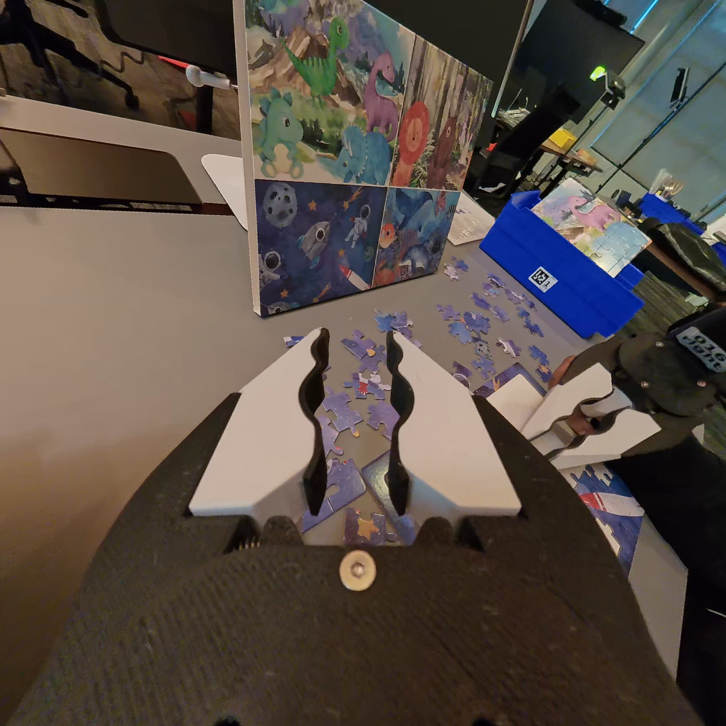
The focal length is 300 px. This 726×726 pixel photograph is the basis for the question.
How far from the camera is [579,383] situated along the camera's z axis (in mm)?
254

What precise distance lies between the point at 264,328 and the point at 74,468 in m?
0.156

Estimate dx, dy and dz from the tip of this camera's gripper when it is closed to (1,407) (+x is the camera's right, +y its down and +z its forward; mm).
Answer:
(-200, 39, 16)

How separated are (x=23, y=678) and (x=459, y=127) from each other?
511mm

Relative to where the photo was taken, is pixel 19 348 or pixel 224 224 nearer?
pixel 19 348

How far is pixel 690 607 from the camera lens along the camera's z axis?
1.026 ft

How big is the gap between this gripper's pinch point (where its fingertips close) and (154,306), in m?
0.191

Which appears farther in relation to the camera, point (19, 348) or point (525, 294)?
point (525, 294)

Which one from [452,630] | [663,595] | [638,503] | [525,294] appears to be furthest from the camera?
[525,294]

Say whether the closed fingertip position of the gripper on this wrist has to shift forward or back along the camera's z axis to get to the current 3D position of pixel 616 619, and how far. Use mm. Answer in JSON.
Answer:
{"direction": "back", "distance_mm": 104}

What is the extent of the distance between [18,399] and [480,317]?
468 mm

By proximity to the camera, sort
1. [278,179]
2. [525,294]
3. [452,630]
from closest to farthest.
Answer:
1. [452,630]
2. [278,179]
3. [525,294]

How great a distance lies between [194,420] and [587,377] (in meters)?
0.307

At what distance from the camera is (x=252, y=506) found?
0.208 ft

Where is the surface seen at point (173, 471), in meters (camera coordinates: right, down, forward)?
(-0.044, 0.025, 0.071)

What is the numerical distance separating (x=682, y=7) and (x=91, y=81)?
7.150 meters

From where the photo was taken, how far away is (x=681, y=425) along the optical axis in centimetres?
23.7

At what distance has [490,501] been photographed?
6.5 centimetres

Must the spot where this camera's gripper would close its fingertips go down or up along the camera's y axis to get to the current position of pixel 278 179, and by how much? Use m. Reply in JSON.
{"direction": "up", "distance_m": 0.122}

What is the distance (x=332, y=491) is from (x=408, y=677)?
18.6 cm

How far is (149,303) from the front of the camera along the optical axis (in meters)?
0.241

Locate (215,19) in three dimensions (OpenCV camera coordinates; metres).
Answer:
(-0.087, -0.203, 0.180)

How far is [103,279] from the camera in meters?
0.237

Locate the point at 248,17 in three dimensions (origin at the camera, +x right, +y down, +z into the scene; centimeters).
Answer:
(-6.4, -19.4, 17.1)

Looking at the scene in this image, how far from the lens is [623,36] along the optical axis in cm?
392.5

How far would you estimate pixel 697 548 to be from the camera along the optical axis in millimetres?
315

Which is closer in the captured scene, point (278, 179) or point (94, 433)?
point (94, 433)
